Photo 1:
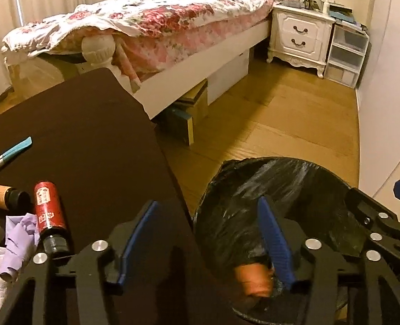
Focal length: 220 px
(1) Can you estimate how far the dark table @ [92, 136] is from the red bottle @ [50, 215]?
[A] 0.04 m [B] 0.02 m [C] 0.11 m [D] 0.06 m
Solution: C
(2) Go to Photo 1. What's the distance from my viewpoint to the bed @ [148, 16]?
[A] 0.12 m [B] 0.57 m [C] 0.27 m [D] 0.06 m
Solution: B
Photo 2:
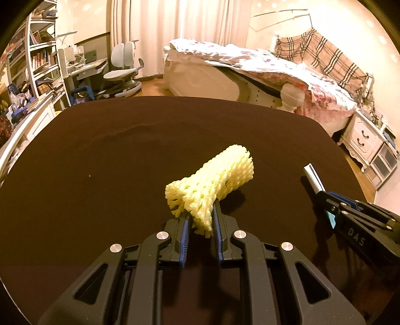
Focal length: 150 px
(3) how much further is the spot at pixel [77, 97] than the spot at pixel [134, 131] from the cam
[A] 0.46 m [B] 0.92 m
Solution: B
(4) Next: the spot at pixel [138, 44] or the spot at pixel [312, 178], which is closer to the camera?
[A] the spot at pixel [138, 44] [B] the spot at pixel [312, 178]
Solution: B
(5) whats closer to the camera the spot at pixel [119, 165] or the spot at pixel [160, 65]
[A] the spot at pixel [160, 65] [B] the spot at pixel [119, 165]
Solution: B
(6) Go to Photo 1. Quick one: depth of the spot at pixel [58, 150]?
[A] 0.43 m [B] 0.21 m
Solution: B
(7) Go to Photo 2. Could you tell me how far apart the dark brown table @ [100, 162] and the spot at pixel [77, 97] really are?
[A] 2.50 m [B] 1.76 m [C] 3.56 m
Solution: B
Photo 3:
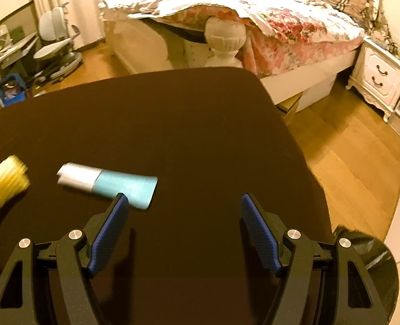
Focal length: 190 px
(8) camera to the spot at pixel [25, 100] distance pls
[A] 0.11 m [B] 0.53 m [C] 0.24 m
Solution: C
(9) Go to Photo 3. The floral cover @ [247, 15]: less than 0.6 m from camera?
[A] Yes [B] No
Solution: A
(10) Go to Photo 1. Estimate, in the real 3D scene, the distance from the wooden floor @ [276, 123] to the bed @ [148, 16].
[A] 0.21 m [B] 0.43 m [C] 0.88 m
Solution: C
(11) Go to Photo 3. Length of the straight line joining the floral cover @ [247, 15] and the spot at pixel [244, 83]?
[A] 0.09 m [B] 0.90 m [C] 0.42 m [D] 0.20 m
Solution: D
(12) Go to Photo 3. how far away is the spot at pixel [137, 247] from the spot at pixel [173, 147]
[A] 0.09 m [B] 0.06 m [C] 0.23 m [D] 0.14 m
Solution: A
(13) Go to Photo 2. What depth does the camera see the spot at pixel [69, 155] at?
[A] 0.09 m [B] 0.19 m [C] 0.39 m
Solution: B
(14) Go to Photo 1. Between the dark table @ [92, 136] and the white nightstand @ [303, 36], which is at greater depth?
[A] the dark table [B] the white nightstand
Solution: B
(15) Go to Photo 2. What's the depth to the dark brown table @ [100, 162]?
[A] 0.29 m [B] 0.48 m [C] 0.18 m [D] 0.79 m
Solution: C
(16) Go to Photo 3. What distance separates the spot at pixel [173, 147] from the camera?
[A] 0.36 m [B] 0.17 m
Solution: B
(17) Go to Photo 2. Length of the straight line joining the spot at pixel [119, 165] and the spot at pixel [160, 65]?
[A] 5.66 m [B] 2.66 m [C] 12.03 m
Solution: B
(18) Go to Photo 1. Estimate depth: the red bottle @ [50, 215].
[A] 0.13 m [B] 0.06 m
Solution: A
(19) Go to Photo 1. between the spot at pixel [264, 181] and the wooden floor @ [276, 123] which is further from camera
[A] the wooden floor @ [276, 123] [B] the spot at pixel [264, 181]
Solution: A
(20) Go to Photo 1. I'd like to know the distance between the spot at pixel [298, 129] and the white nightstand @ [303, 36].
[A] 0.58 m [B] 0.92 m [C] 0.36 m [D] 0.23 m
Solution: B
